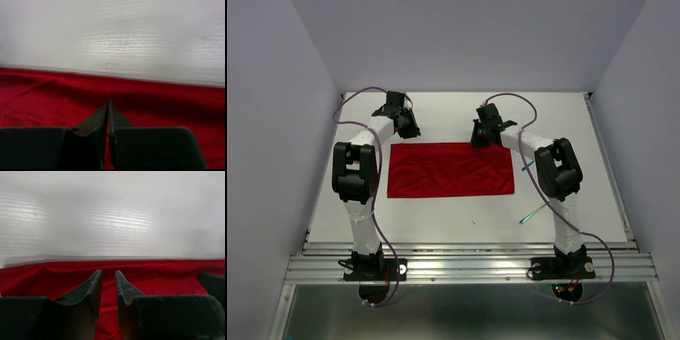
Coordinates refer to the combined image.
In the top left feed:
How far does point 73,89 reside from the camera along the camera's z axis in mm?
187

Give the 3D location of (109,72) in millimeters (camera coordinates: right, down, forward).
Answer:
(-4, -15, 166)

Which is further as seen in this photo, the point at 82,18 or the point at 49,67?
the point at 49,67

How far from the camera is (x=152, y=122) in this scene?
159mm

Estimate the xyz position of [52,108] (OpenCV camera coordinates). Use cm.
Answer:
(-9.6, 3.6, 21.9)

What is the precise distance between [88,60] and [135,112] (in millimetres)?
86

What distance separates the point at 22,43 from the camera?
0.689 feet

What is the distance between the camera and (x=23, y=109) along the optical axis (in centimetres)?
24.7

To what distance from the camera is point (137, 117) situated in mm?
165

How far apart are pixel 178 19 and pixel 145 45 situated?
3.7cm

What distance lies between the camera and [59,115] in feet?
0.71

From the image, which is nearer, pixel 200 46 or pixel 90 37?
pixel 200 46

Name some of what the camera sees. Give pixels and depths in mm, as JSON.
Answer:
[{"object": "red cloth", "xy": [42, 102], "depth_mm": 225}]

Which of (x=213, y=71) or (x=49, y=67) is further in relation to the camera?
(x=49, y=67)

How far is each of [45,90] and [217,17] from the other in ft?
0.74

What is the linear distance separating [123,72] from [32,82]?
0.500 feet

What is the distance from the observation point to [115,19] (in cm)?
14.8

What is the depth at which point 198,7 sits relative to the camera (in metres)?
0.12
